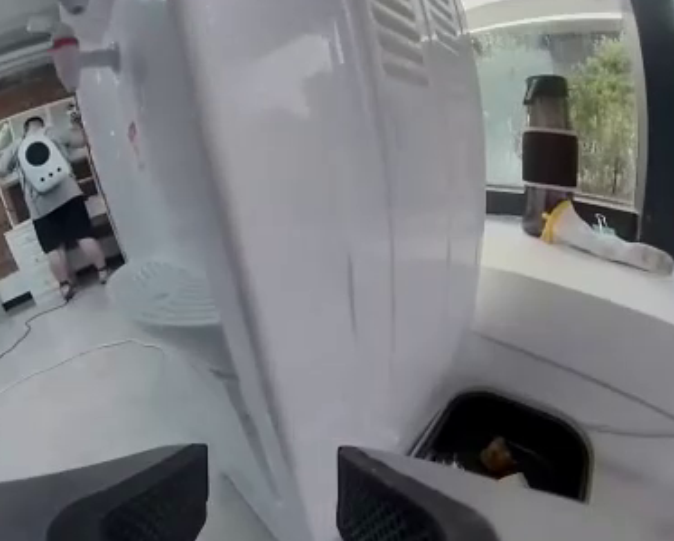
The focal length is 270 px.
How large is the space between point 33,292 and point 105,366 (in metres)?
1.903

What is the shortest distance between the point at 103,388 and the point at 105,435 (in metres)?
0.244

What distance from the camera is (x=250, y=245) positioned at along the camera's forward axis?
9.3 cm

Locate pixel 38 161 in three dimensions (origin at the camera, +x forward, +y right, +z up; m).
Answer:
(1.207, -2.016, 0.911)

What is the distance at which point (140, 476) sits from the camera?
0.043 metres

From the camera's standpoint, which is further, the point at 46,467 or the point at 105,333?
the point at 105,333

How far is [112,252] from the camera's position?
2048mm

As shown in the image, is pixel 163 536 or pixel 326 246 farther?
pixel 326 246

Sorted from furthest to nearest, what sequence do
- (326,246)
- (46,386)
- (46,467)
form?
(46,386), (46,467), (326,246)

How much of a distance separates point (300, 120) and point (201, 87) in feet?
0.123

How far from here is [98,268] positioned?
1.811 metres

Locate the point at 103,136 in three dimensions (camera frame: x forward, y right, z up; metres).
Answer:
(0.194, -0.210, 0.140)

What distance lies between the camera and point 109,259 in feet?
6.490

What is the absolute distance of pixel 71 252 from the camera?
1699mm

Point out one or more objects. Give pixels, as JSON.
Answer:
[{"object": "drip tray", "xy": [165, 295]}]

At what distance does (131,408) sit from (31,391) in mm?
600

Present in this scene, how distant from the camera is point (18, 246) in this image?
54.12 inches

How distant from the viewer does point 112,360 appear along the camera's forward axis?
795 mm
